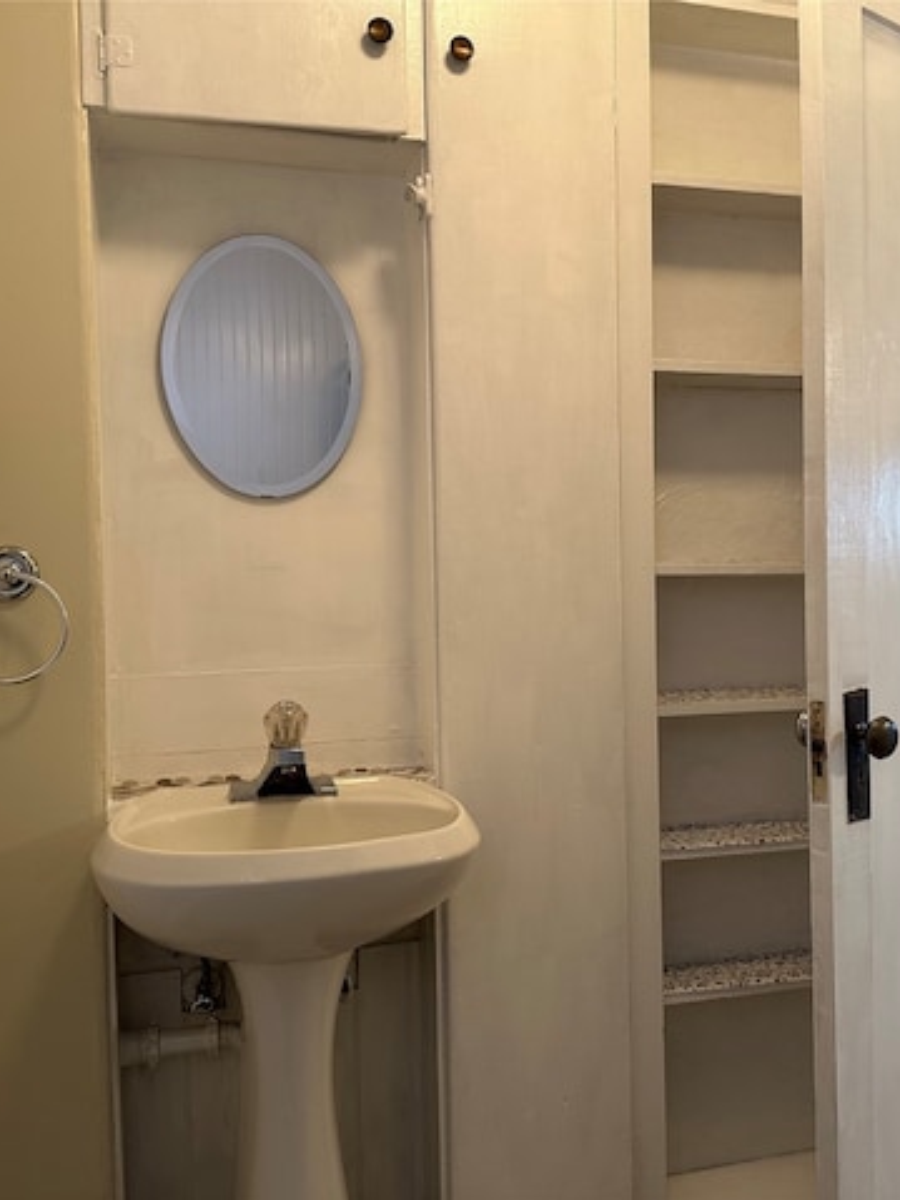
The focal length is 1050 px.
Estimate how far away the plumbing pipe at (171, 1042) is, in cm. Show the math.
Opposite edges: (117, 1053), (239, 1033)
Actual span ≈ 19.3 cm
Span in pixels = √((239 - 117)² + (1053 - 1033)²) = 124 px
Distance from the camera = focal length · actual span / span in pixels = 1050 · 19.3 / 124 = 163.4 cm
